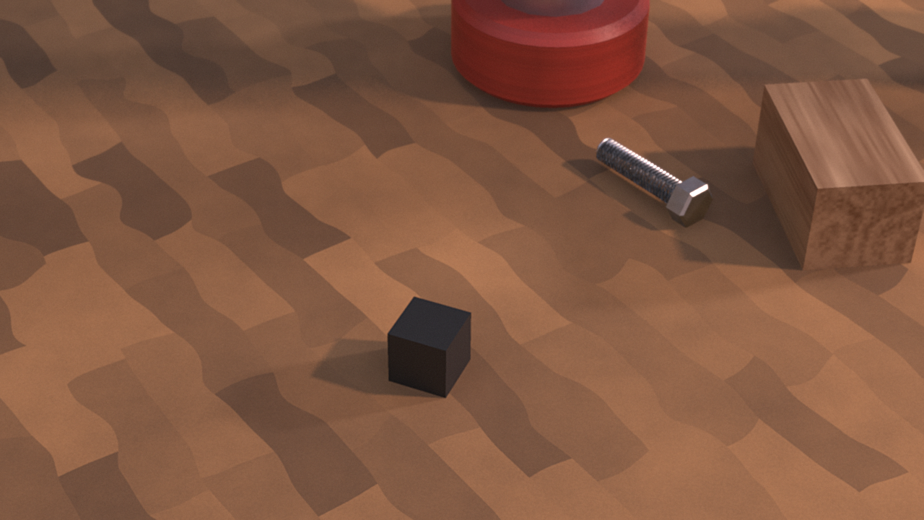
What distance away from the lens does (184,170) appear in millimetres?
600

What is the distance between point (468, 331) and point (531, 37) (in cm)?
15.9

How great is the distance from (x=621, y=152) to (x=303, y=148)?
125 millimetres

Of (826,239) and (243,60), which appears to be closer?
(826,239)

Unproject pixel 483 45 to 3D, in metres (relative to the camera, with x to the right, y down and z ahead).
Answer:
(0.009, -0.087, 0.628)

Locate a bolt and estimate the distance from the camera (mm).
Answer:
[658,183], 578 mm

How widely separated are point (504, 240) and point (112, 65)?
20.4 cm

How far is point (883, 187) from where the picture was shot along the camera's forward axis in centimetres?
53.6

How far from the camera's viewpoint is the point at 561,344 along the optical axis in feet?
1.713

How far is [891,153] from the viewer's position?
550 mm

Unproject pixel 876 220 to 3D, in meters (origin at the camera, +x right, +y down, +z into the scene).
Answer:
(0.145, -0.014, 0.544)

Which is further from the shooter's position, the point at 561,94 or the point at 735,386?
the point at 561,94

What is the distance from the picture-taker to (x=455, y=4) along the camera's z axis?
64.0 cm

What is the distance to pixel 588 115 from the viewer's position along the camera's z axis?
633 millimetres

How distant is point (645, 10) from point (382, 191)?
138 millimetres

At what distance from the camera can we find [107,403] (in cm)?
49.8

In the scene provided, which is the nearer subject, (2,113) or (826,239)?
(826,239)

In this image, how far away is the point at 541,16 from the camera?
62.6cm
